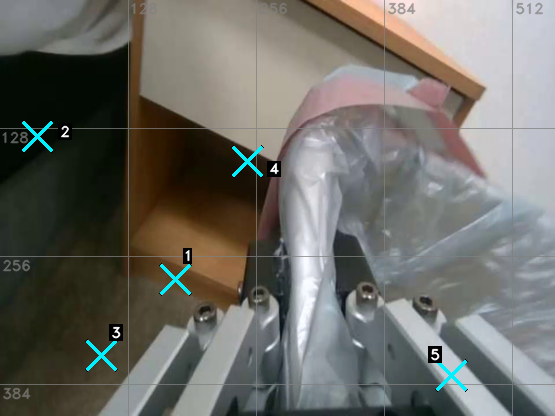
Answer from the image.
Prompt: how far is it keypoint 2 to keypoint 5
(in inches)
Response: around 17.5 in

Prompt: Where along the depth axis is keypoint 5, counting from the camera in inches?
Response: around 2.5 in

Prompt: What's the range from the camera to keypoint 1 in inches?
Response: around 20.3 in

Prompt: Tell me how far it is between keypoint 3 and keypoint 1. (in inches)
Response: around 5.6 in

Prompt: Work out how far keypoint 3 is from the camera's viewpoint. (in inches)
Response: around 16.6 in

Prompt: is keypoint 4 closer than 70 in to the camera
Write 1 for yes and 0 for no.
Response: 1

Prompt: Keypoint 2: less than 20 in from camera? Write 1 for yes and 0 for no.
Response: 1

